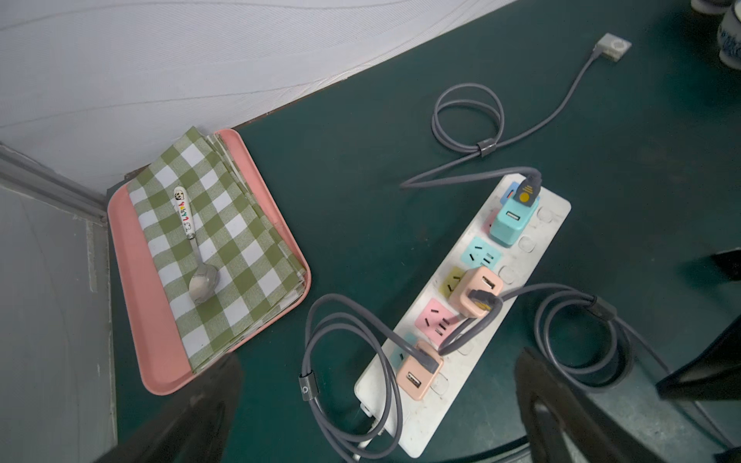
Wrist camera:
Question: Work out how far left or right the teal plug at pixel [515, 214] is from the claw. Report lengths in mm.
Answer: 145 mm right to line up with the teal plug at pixel [515, 214].

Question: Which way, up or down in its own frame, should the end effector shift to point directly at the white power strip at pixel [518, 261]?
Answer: To aim directly at the white power strip at pixel [518, 261], the end effector must shift, in its own frame, down.

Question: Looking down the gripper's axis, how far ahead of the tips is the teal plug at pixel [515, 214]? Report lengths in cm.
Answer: That'd be 17 cm.

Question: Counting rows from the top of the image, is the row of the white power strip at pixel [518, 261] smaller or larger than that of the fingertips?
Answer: The row number is smaller for the white power strip at pixel [518, 261].

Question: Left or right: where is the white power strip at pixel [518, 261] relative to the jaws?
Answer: Confirmed: right.

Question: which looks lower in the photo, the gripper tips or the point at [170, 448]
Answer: In the photo, the point at [170, 448] appears lower than the gripper tips.

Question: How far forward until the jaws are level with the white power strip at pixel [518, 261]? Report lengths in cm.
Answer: 17 cm in the pointing direction.

